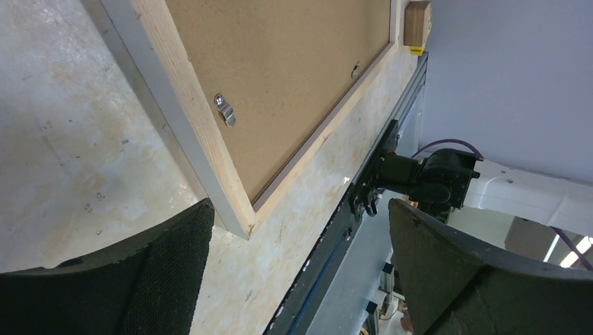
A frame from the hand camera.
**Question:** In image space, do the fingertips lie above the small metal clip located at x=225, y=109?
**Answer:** No

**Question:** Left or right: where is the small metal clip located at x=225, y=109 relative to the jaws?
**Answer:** Left

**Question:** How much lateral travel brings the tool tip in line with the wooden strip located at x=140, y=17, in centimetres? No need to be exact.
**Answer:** Left by 7 centimetres

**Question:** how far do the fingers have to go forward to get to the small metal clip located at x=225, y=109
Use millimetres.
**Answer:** 68 millimetres

